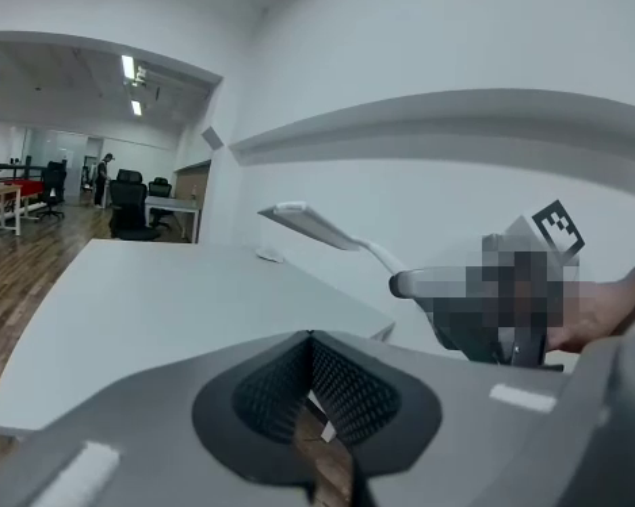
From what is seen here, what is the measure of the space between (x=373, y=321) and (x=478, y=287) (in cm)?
57.0

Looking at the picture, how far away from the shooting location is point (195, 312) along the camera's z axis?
491 millimetres

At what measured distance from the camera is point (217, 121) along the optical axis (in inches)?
56.34

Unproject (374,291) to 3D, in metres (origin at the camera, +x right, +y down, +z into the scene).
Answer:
(0.221, 0.150, 0.781)

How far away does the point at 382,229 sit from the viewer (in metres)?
0.743

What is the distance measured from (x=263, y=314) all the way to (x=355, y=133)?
812 millimetres

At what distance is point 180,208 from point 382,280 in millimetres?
2746

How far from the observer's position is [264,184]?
1.343m

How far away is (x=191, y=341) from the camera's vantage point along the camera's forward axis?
39.0 centimetres

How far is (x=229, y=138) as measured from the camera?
1.534m

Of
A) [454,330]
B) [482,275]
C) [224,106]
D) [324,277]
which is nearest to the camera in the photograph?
[482,275]

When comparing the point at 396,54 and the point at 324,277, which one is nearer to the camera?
the point at 396,54

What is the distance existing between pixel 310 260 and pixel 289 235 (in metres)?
0.223

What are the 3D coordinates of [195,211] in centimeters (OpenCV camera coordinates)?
(-174.1, -57.9, 261.8)

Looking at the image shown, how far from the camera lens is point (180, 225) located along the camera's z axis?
4.000 meters

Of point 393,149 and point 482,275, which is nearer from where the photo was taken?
point 482,275

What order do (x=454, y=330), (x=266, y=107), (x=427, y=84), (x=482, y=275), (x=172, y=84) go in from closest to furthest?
(x=482, y=275)
(x=454, y=330)
(x=427, y=84)
(x=266, y=107)
(x=172, y=84)

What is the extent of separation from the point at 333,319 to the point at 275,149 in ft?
3.789

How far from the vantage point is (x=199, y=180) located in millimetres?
2920

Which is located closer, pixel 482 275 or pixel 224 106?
pixel 482 275

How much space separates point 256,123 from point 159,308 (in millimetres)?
1241

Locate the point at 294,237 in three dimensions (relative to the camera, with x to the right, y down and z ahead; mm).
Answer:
(-128, -90, 1124)

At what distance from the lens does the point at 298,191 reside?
3.559 ft
